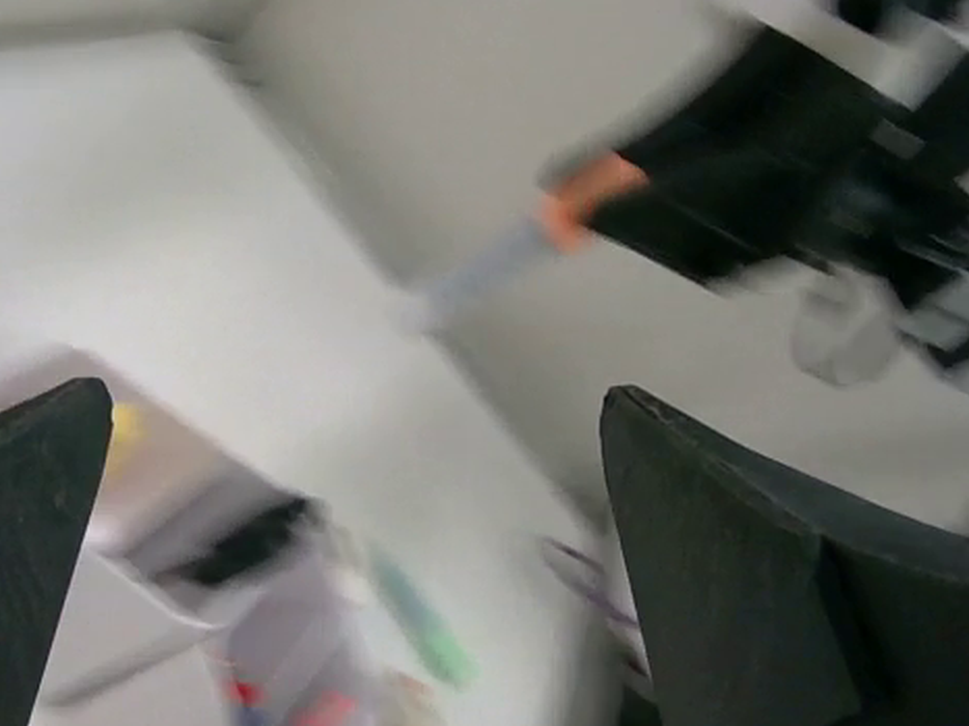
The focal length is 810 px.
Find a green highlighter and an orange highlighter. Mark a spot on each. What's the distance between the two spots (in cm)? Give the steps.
Green highlighter: at (422, 625), depth ~ 59.7 cm
Orange highlighter: at (550, 231), depth ~ 32.8 cm
Offset across the image ~ 26.9 cm
Depth offset = 59.7 - 32.8 = 26.9 cm
Straight-line distance = sqrt(offset across the image**2 + depth offset**2) = sqrt(26.9**2 + 26.9**2) = 38.0 cm
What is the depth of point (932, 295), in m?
0.38
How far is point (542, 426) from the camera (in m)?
0.96
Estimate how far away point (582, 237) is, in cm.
32.7
